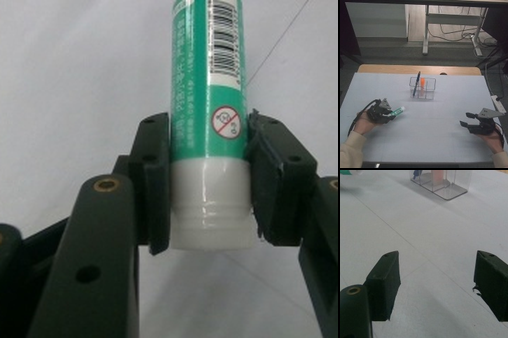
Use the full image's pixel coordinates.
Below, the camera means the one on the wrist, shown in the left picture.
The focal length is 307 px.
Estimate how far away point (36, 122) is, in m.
0.152
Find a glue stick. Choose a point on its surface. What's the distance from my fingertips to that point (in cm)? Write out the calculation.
Where the fingertips would meet: pixel (200, 155), depth ≈ 10.8 cm
Glue stick: pixel (207, 85), depth ≈ 8.5 cm
Forward = object depth − fingertip depth = 8.5 − 10.8 = -2.3 cm
Right of the fingertips ≈ 0.1 cm
Down from the fingertips ≈ -1.9 cm
Straight-line distance = √(forward² + right² + down²) = √((-2.3)² + 0.1² + (-1.9)²) = 3.0 cm
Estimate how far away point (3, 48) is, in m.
0.163
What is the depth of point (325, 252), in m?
0.072
